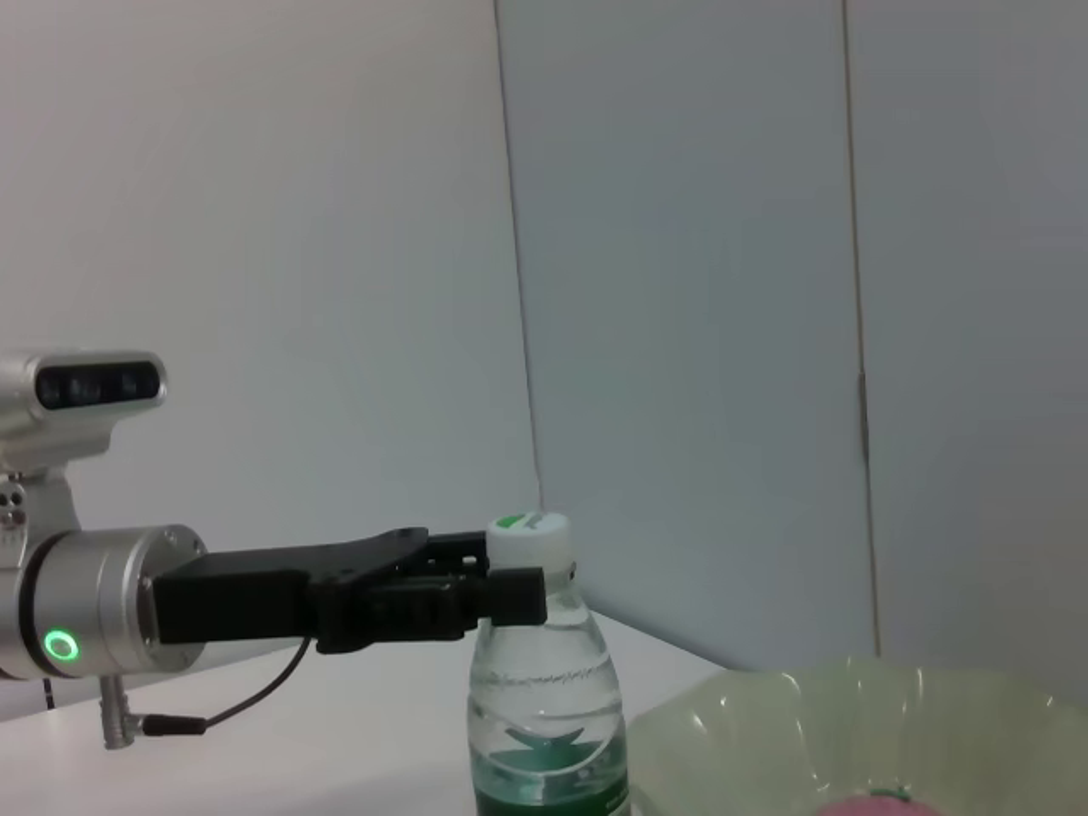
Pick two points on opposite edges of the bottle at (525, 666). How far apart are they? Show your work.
True size ≈ 5.4 cm
Edges: (470, 670), (613, 661)
Apparent size = √((613 − 470)² + (670 − 661)²) = 143 px
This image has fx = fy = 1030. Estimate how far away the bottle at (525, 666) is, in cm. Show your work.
Distance from the camera = focal length × true size ÷ apparent size = 1030 × 5.4 ÷ 143 = 38.9 cm
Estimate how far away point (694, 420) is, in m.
0.694
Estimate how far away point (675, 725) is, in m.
0.505
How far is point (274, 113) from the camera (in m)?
0.775
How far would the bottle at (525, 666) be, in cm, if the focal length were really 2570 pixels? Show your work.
Distance from the camera = focal length × true size ÷ apparent size = 2570 × 5.4 ÷ 143 = 97.0 cm
